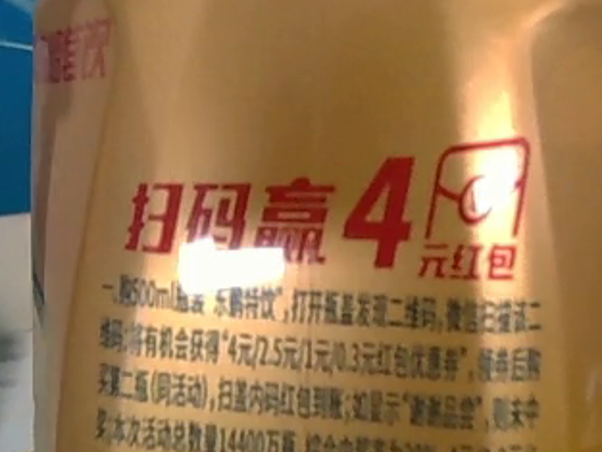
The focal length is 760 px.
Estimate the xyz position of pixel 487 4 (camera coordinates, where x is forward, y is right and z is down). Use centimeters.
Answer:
(5.9, 1.5, -1.8)

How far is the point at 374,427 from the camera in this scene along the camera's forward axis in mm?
59

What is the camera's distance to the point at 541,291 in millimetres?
60

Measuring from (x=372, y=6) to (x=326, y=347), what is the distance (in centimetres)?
2.6

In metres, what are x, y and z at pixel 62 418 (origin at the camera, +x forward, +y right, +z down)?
(0.063, -0.019, 0.016)

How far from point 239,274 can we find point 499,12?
29 millimetres

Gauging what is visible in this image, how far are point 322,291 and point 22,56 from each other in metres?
0.525

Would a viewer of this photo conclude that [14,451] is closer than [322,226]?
No

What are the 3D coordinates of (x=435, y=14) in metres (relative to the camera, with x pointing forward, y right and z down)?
(0.058, 0.010, -0.016)

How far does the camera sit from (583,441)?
6.1 cm

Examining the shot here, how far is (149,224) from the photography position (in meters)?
0.059

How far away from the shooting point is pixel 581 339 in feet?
0.200

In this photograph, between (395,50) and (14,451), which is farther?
(14,451)

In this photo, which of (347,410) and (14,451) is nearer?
(347,410)

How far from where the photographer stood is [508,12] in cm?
5.9

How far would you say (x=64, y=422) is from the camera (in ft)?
0.207

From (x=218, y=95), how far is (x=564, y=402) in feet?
0.120

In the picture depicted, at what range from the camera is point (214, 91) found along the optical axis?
5.7 centimetres

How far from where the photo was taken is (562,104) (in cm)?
6.1
